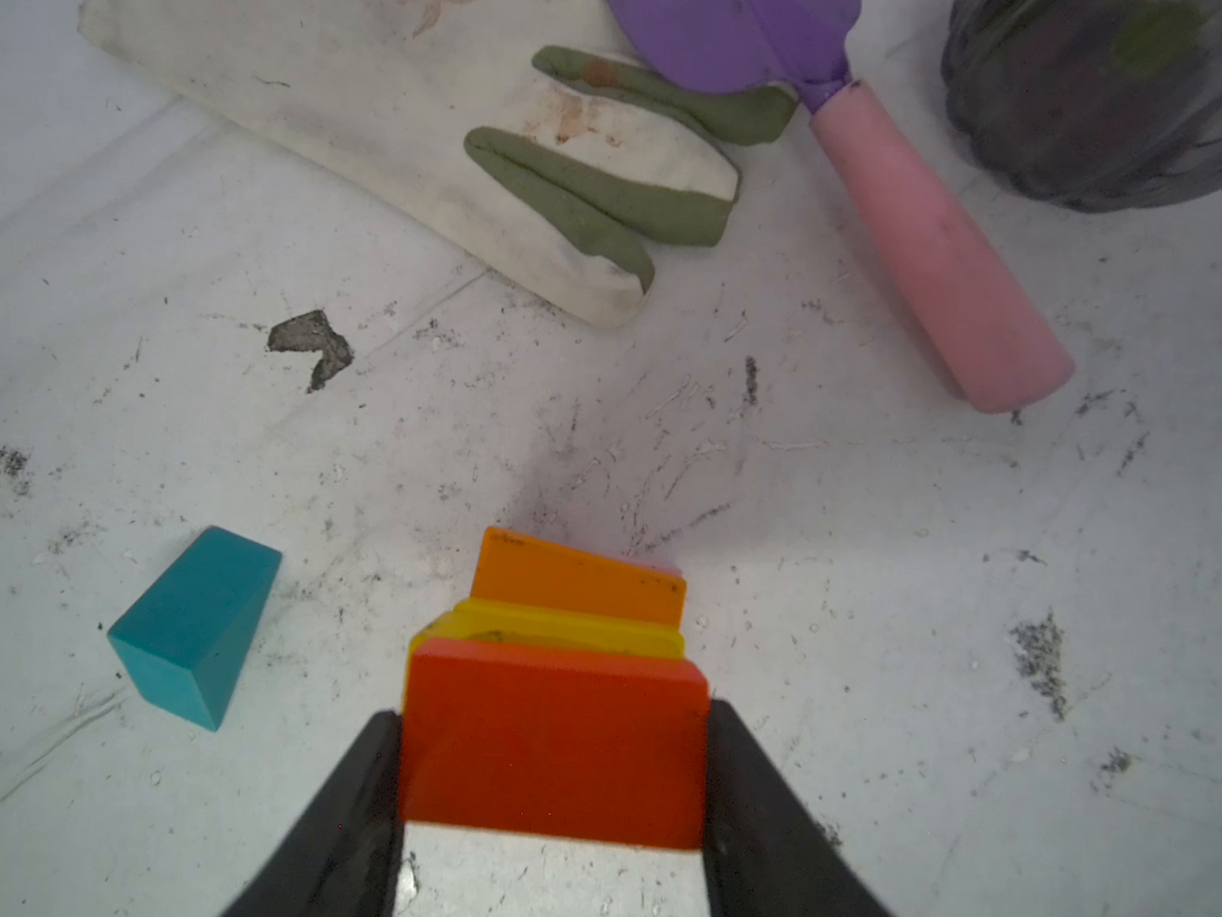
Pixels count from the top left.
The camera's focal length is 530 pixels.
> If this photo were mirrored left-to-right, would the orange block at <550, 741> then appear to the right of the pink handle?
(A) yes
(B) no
(A)
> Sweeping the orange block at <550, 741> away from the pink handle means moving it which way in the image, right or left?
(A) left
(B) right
(A)
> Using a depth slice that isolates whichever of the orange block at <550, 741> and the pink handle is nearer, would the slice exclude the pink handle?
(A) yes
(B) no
(A)
